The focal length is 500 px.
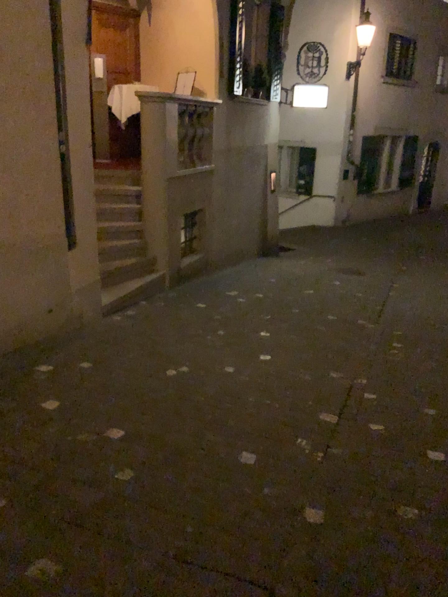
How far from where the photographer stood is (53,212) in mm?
3924

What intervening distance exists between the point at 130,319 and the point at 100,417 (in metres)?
1.97

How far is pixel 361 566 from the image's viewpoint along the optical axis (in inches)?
76.5

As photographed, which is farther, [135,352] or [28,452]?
[135,352]

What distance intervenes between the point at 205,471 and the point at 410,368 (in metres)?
2.47

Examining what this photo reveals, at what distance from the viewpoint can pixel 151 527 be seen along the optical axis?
2.06m

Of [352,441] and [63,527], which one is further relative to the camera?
[352,441]

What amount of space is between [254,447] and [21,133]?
2.65 metres

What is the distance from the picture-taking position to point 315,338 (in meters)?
4.85

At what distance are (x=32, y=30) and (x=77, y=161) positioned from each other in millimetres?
1008

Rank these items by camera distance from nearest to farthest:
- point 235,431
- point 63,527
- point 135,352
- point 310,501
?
point 63,527 → point 310,501 → point 235,431 → point 135,352

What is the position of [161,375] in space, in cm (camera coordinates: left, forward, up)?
(45, 362, -61)

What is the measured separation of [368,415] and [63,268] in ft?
8.72

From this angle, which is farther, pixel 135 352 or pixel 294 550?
pixel 135 352

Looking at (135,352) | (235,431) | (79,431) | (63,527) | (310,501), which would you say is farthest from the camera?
(135,352)

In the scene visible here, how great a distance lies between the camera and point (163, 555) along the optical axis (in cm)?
191

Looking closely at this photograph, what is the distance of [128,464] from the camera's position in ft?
8.08

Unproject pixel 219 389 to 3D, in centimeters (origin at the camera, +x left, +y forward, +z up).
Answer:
(3, 350, -69)

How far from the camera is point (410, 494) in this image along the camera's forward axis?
2.43 meters

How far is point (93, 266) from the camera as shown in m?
4.61

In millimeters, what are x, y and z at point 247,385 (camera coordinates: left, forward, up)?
(-177, 3631, -679)

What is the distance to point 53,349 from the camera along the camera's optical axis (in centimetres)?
381

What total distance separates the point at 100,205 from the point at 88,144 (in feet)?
2.02
